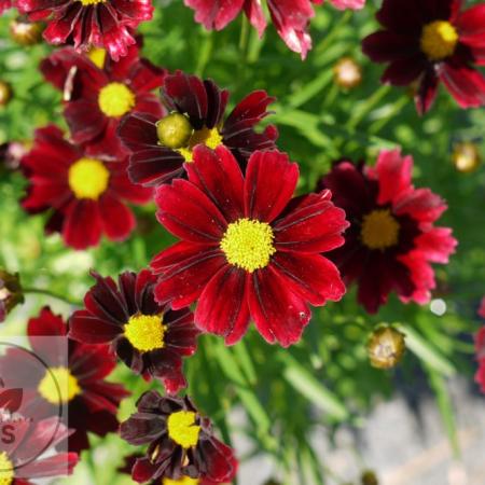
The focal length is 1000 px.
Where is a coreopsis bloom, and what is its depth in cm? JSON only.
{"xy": [247, 245], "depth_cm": 23.3}
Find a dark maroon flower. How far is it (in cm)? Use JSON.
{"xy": [389, 230], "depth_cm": 27.0}
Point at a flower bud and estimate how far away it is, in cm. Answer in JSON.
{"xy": [386, 347], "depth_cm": 25.6}
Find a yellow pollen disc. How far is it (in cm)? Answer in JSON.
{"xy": [248, 244], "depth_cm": 23.3}
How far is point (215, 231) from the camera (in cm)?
23.4
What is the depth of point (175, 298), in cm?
22.4
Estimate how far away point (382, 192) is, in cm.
27.2
